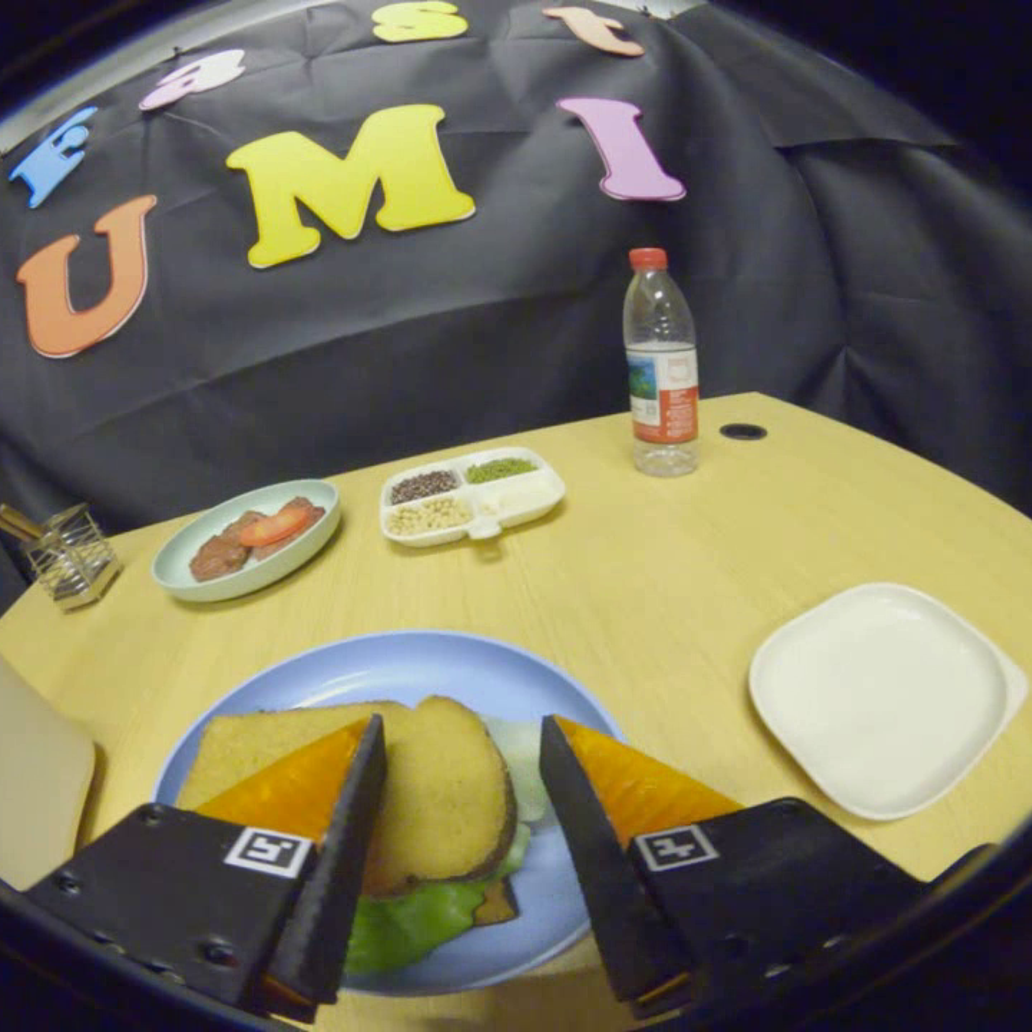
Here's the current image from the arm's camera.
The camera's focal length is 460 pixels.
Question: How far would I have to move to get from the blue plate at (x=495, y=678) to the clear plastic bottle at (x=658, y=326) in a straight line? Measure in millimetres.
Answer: ~336 mm

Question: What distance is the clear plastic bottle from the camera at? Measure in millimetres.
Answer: ~332 mm

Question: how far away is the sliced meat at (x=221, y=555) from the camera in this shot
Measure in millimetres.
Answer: ~402 mm

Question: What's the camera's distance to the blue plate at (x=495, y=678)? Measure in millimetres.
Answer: ~206 mm

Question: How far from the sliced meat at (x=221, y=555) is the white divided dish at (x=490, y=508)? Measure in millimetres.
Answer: ~266 mm

